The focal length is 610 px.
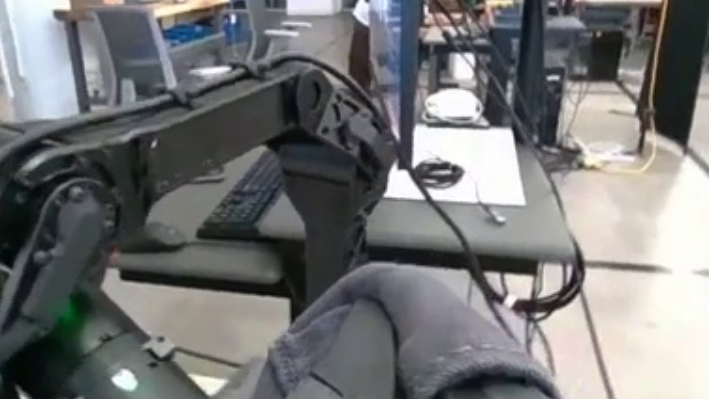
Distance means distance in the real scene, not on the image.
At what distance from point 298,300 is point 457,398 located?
2.912 feet

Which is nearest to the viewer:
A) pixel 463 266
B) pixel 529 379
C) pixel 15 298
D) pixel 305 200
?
pixel 529 379

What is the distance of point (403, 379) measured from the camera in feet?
0.263

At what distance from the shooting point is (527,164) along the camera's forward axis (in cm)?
106.2

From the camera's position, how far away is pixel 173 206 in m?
1.139

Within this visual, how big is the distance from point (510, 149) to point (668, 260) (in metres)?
1.874

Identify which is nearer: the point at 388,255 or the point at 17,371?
the point at 17,371

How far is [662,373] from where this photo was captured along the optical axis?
1.987 meters

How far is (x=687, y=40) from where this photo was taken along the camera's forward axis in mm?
3575

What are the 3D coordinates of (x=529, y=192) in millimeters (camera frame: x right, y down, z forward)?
(267, -9, 959)

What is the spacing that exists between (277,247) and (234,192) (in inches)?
8.31

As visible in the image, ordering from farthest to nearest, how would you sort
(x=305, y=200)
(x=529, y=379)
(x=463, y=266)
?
(x=463, y=266) → (x=305, y=200) → (x=529, y=379)

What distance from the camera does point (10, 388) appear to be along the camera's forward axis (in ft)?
0.801

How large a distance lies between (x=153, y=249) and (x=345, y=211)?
634 millimetres

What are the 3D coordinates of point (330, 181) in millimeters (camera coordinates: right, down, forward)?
(-19, -13, 450)

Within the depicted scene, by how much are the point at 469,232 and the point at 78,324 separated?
632 millimetres

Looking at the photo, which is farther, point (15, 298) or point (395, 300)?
point (15, 298)

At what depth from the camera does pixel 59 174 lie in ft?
0.799

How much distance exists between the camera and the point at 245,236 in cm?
100.7

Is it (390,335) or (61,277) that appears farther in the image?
(61,277)

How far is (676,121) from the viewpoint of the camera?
3.704m

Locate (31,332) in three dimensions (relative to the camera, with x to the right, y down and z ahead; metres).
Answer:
(-0.130, 0.053, 0.235)

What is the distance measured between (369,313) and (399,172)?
0.914 m
